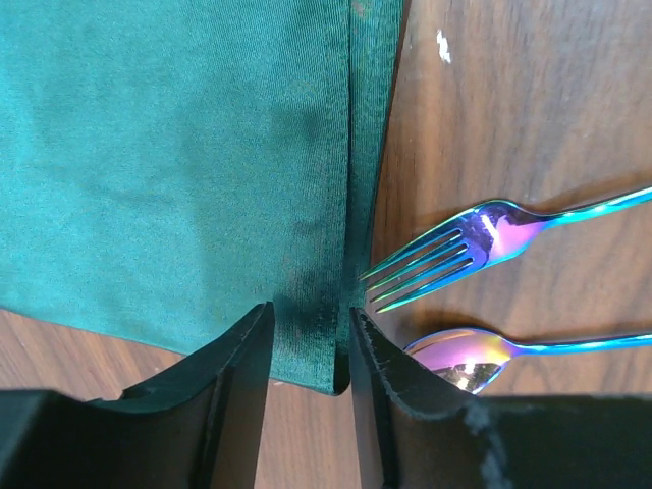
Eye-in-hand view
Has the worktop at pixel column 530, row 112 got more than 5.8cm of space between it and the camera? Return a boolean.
True
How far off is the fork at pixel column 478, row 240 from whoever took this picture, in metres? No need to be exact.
Approximately 0.14m.
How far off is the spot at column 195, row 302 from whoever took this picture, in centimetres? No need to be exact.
Approximately 19cm.
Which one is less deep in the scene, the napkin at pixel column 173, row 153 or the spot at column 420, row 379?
The spot at column 420, row 379.
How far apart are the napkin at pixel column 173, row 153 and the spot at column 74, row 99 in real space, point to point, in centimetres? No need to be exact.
Approximately 4cm.
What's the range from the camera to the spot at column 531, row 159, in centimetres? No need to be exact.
Approximately 12cm.
